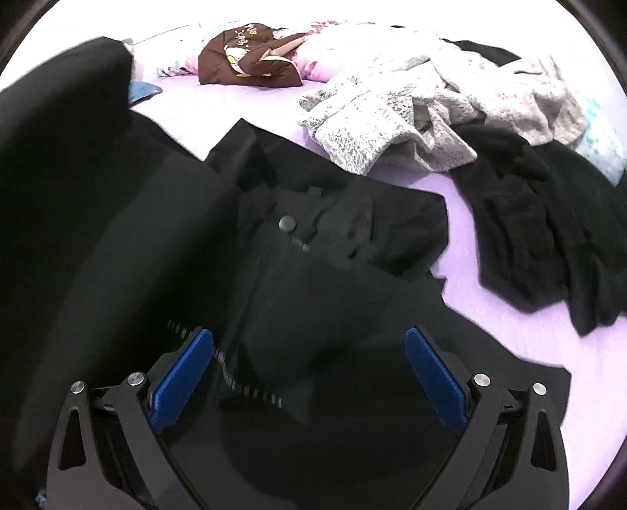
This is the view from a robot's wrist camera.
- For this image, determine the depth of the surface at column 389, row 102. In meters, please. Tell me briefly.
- Depth: 0.231m.
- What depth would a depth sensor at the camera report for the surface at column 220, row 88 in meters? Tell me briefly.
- Roughly 0.559m.
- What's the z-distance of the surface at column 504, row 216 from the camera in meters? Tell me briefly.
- About 0.174m from the camera.
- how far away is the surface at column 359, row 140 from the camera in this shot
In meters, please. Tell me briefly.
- About 0.214m.
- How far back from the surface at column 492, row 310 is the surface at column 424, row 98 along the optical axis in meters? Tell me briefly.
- Approximately 0.042m.
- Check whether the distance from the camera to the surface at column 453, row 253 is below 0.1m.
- No.
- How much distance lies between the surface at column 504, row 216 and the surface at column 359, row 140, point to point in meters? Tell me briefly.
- 0.163m or so.
